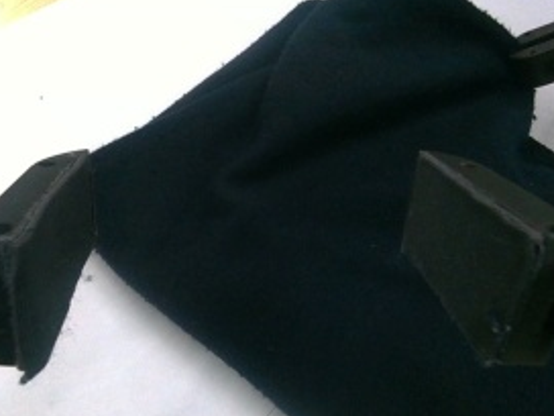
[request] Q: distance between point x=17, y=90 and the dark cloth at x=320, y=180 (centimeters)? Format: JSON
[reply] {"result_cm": 20.0}
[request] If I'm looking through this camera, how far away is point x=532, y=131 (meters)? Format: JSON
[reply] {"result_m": 0.312}
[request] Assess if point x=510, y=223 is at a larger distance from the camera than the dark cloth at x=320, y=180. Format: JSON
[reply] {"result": false}
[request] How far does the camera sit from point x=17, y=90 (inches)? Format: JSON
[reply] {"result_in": 10.3}
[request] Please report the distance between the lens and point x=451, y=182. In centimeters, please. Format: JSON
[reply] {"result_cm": 9.8}
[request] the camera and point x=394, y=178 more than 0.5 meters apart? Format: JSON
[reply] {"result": false}
